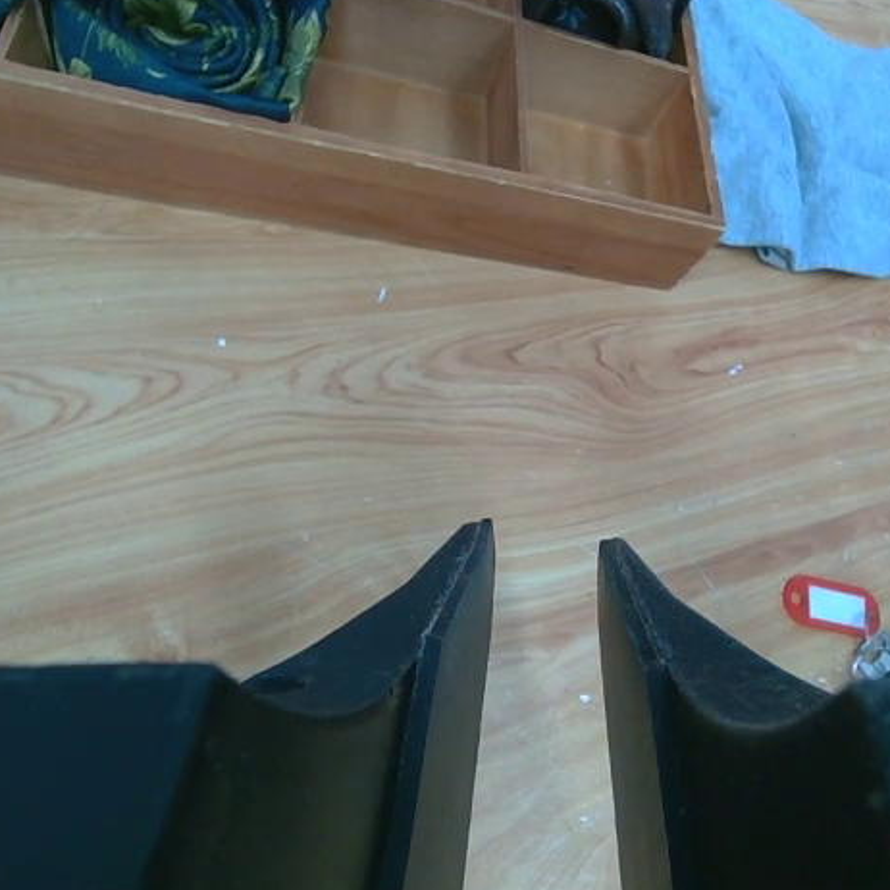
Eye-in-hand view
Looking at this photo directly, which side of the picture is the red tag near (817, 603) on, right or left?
Right.

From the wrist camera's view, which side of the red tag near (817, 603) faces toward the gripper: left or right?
Left.

